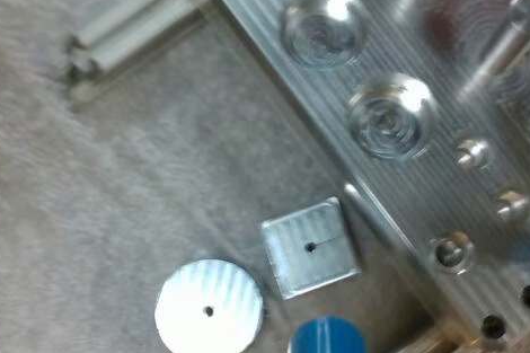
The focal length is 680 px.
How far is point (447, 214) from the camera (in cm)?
30.6
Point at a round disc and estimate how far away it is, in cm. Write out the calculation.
Position in the image: (208, 314)
Endpoints: (156, 311), (262, 311)
Size in the image = 262 − 156 = 106 px
True size ≈ 5.0 cm
Distance = focal length × true size ÷ size in the image = 680 × 5.0 ÷ 106 = 32.1 cm
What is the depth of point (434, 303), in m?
0.320
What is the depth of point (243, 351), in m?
0.352
